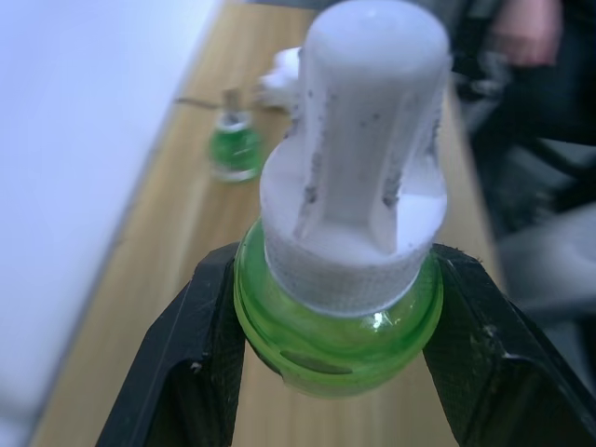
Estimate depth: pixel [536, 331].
Around 6.3 cm.

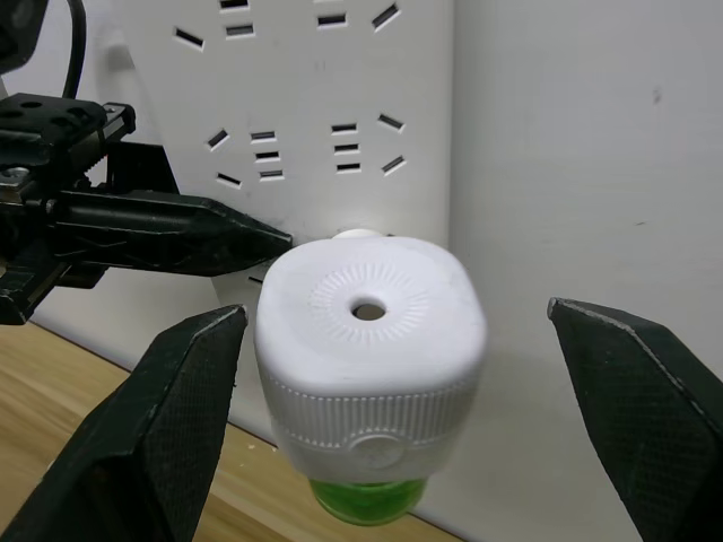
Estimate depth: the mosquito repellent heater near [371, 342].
Around 9.4 cm.

